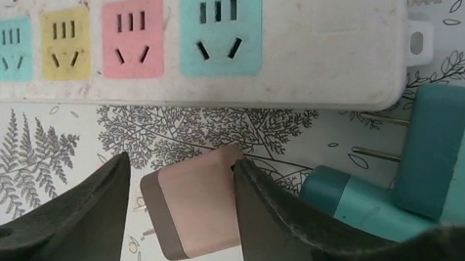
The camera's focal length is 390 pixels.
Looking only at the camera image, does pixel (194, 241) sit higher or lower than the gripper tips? Lower
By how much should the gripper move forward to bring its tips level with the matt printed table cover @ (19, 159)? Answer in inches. Approximately 2.6 in
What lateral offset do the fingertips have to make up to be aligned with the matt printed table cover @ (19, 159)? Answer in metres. 0.113 m left
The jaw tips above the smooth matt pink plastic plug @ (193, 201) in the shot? Yes
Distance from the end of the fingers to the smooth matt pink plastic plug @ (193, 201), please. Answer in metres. Approximately 0.021 m
